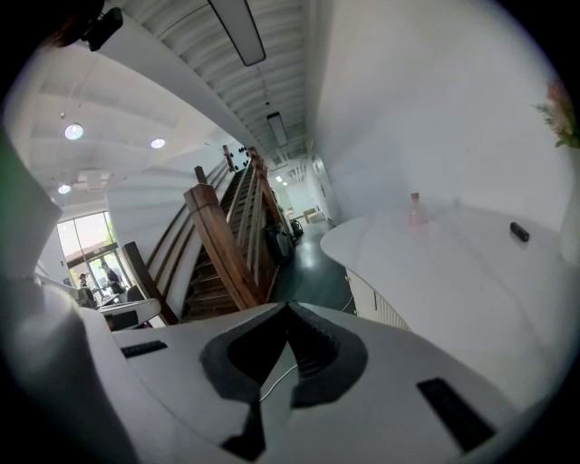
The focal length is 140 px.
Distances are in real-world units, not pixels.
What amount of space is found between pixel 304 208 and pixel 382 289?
457.4 centimetres

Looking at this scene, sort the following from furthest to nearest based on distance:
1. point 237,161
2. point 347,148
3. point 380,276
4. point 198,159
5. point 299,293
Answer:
point 237,161 > point 198,159 > point 299,293 > point 347,148 > point 380,276

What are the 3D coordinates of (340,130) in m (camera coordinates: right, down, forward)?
(0.521, -1.068, 1.163)

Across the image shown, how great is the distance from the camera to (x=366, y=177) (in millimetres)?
1088

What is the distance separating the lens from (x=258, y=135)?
2.425m

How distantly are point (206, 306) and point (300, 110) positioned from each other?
3450 millimetres

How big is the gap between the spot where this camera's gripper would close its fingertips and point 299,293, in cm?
149.3

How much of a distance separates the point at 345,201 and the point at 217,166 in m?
3.733

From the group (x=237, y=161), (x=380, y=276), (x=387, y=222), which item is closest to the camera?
(x=380, y=276)

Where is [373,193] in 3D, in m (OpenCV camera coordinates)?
(0.743, -0.356, 1.072)

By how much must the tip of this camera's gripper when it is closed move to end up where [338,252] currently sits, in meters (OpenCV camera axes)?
(0.171, 0.010, 0.337)

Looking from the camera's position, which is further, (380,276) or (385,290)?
(380,276)

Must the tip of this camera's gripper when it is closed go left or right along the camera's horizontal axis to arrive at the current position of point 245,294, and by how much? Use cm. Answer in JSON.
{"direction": "left", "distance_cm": 30.0}

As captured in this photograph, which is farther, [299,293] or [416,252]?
[299,293]

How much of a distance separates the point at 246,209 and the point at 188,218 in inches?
58.21

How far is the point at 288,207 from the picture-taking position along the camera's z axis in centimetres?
470.8

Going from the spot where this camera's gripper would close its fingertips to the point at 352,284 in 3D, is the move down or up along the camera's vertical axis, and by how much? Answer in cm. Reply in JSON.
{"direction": "down", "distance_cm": 16.0}

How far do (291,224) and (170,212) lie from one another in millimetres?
2838

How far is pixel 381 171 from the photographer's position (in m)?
0.840

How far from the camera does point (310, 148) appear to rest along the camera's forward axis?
2927mm

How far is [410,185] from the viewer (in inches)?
23.44

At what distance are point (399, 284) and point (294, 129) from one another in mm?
3409

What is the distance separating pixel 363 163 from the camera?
103.4 centimetres

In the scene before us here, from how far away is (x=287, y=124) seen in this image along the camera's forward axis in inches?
92.57

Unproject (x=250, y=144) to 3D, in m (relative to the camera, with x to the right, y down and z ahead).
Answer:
(-0.779, -1.785, 2.400)

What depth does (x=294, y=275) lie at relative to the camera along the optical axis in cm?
186.6

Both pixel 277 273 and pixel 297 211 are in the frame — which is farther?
pixel 297 211
